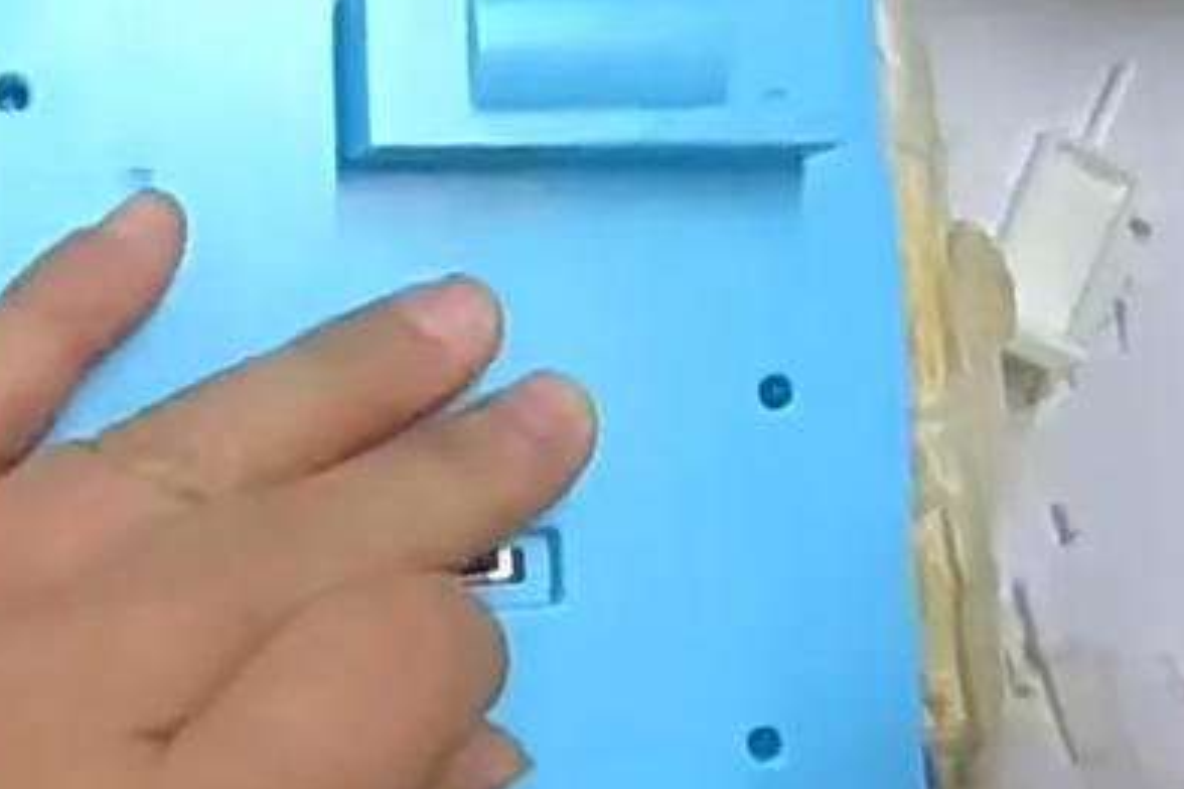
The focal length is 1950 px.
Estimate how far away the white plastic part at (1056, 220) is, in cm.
32.4
